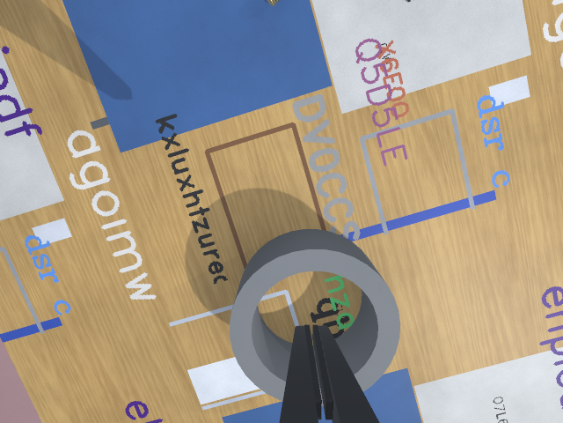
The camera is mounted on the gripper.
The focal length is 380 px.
I need to know which is nearer the camera, the surface at (239,62) or the surface at (98,374). Answer: surface at (239,62)
What's the depth to the surface at (260,418)? [m] A rough figure will do. Answer: 0.29
How far is the surface at (239,62) away from the surface at (414,154)? [m] A rough figure will do. Answer: 0.13
is the camera less than 0.3 m away from the surface at (377,295)
(yes/no) Answer: yes
Guess how far the surface at (399,241) is from the lens. [m] A rough figure will do. Answer: 0.26
please estimate depth for the surface at (414,154)
[m] A rough figure will do. Answer: 0.25
